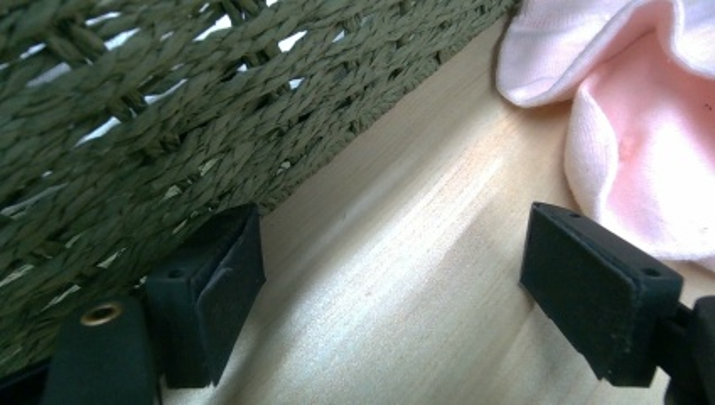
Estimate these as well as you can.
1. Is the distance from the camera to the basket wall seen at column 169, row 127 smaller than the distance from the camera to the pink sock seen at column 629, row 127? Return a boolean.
true
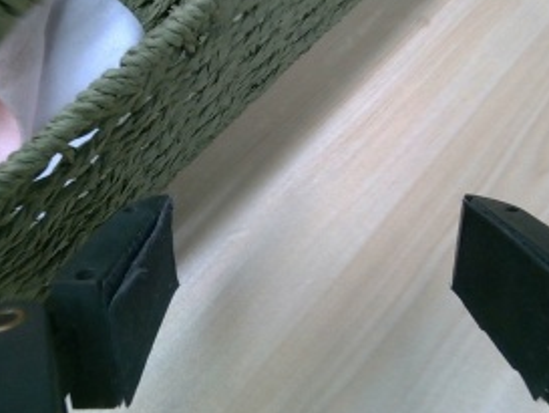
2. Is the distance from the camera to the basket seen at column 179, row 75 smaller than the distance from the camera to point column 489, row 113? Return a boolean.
true
